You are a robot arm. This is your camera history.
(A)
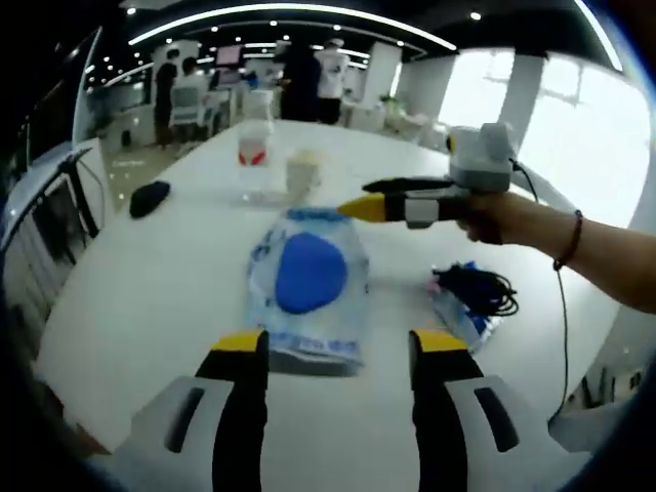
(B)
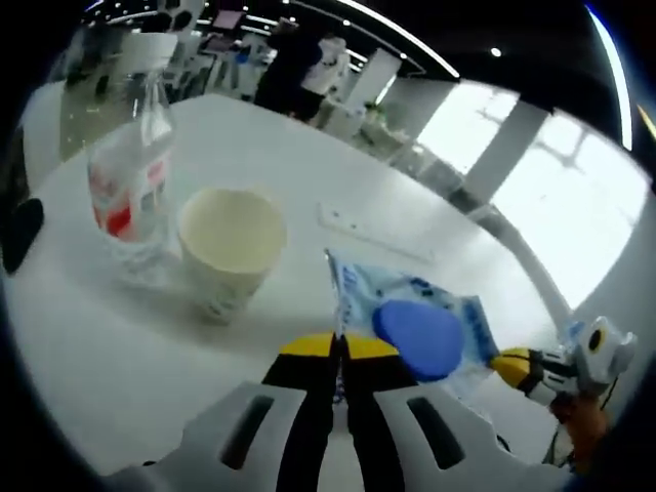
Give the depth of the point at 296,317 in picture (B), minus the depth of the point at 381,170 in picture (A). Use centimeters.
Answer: -36.4 cm
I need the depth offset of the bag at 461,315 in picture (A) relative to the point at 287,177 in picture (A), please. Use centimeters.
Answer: -11.4 cm
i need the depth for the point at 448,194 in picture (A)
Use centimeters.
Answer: 19.1 cm
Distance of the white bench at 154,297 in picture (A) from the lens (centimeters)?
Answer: 16.3 cm
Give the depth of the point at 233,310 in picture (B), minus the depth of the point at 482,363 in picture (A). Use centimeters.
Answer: -3.7 cm
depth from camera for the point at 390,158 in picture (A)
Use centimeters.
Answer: 67.0 cm
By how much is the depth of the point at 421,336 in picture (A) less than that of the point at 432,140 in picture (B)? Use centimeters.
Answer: 334.5 cm
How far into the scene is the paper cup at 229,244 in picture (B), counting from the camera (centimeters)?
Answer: 11.5 cm
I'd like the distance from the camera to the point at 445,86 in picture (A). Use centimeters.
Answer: 319.6 cm
